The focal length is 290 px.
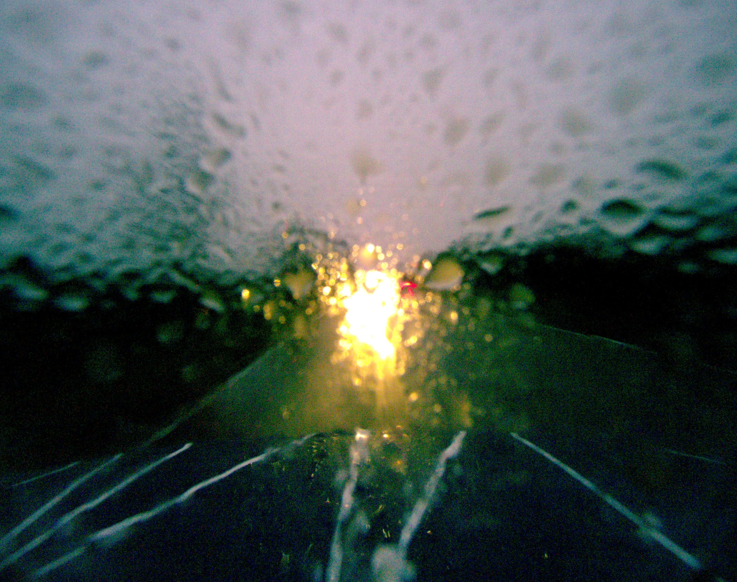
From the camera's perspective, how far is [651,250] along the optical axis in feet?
36.6

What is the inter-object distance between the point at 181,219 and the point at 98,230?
209 cm

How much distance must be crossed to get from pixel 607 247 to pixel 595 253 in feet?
6.30

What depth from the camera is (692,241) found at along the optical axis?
10191 mm

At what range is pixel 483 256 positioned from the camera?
28.2 metres

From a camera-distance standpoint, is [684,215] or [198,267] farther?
[684,215]

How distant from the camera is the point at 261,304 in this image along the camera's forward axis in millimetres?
16501

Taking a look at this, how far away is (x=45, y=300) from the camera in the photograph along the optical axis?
17.4 m

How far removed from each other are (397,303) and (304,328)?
11.0 metres

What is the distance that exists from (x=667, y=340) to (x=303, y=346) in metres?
9.80

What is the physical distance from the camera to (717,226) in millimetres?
10907

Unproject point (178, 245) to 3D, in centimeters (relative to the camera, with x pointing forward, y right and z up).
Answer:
(966, -635, 150)

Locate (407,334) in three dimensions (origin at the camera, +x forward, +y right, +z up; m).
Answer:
(9.14, 1.20, -1.34)

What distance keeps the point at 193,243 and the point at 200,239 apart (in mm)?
350

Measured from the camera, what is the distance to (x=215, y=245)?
37.0 feet

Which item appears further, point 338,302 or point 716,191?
point 338,302

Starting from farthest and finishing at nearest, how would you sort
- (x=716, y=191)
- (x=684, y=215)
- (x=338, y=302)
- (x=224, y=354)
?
1. (x=338, y=302)
2. (x=684, y=215)
3. (x=716, y=191)
4. (x=224, y=354)

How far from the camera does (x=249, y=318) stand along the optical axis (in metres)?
14.5

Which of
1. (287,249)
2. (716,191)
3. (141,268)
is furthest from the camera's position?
(287,249)

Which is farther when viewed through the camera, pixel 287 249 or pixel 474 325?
pixel 287 249

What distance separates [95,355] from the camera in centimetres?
650

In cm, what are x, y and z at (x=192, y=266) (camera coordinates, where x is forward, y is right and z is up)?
(1003, -611, 84)

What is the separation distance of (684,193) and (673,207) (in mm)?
1851
